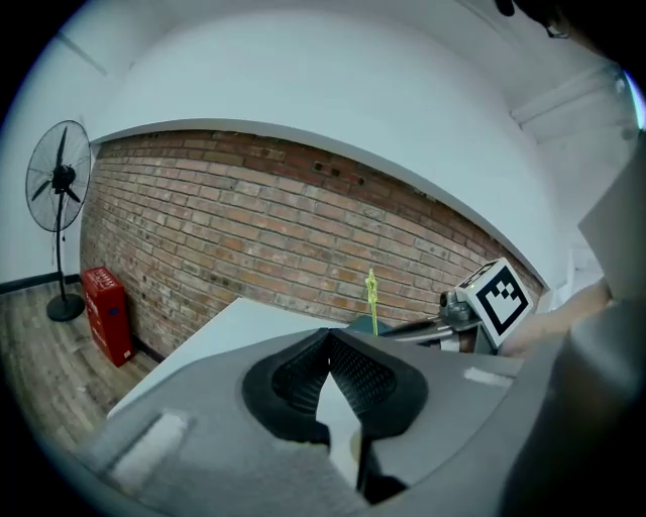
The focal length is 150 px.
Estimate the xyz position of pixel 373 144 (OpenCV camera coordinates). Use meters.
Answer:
(0.176, -0.398, 0.456)

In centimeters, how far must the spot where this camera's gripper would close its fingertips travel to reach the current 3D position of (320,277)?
51.5

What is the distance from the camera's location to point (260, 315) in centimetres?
52.0

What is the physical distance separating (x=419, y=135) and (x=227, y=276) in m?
0.995

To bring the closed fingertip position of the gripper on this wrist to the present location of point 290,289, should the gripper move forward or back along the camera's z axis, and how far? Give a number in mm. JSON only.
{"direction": "forward", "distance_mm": 506}

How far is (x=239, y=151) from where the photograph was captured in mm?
546

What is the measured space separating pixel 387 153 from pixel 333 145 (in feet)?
0.644

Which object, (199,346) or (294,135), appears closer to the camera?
(199,346)

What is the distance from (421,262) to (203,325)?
3.645 feet

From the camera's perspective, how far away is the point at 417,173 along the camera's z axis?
0.480 metres

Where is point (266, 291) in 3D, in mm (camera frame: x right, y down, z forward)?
(-241, 145, 609)

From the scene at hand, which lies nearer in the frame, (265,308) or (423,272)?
(265,308)

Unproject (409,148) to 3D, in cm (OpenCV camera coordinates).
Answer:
(32.4, -41.3, 46.6)

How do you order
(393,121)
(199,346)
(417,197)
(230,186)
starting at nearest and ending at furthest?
(199,346) < (393,121) < (230,186) < (417,197)

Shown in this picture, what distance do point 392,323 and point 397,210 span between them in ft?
1.759

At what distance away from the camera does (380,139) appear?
0.456 meters

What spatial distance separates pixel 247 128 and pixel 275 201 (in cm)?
32.8

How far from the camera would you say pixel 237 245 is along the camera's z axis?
583mm

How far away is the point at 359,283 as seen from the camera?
640 mm

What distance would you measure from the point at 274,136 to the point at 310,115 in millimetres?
174

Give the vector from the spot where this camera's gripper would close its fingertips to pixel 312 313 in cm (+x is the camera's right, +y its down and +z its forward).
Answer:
(-6.0, 19.2, 52.2)

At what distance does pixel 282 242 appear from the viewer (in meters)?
0.599

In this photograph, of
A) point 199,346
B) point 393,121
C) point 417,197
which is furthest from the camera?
point 417,197

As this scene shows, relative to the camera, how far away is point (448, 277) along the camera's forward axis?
0.683 m

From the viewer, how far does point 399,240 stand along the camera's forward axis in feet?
2.100

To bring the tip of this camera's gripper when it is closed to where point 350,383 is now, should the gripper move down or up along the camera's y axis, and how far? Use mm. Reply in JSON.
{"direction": "down", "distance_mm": 23}

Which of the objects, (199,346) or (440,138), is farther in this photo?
(440,138)
